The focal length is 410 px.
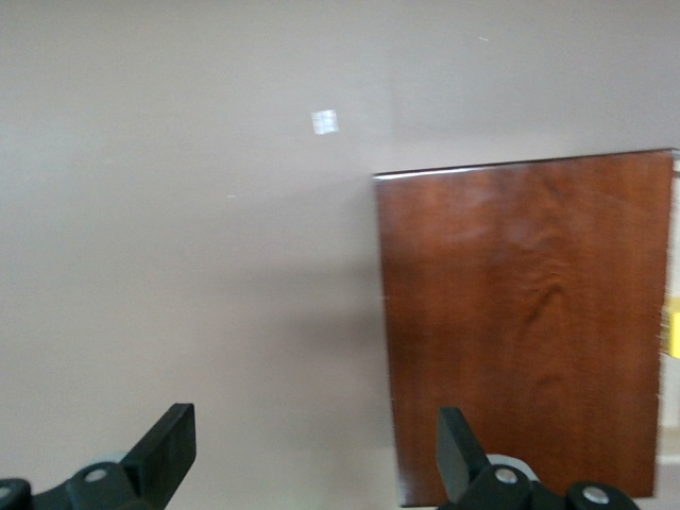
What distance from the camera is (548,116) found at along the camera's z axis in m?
0.533

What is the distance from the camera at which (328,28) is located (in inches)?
20.66

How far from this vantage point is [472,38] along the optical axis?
519 mm

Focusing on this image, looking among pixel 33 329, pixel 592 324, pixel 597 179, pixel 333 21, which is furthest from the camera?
pixel 33 329

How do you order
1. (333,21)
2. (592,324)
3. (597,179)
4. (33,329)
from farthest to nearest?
(33,329) > (333,21) > (592,324) > (597,179)

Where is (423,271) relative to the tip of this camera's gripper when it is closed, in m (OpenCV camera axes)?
(0.082, -0.052, 0.206)

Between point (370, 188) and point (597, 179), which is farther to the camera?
point (370, 188)

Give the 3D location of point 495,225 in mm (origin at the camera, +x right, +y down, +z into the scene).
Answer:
(133, -30, 359)

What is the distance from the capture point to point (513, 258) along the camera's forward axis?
364mm

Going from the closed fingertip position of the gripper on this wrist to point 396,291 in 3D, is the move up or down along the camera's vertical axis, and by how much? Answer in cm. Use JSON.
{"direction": "up", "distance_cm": 3.3}

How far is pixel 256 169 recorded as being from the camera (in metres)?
0.566

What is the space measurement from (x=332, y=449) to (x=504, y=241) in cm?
45.7

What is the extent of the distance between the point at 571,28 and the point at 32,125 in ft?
2.393

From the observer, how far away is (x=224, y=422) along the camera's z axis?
2.130 feet

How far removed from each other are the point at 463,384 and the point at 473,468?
0.973 feet

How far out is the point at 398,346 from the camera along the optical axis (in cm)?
38.7

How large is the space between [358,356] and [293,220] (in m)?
0.223

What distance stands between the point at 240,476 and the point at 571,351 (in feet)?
1.797

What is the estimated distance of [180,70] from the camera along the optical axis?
0.545 meters

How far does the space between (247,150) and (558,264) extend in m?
0.408

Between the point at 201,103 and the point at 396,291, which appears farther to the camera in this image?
the point at 201,103

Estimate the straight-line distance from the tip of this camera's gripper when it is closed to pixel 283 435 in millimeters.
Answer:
537

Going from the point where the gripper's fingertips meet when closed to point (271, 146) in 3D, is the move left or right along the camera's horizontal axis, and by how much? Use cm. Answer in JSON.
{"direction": "left", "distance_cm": 8.7}

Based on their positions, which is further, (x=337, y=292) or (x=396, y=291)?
(x=337, y=292)

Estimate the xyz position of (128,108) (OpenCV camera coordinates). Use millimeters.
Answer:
(-294, -206, 558)

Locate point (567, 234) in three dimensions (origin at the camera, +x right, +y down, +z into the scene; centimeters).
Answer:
(19.6, -2.2, 35.7)

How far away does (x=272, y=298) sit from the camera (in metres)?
0.604
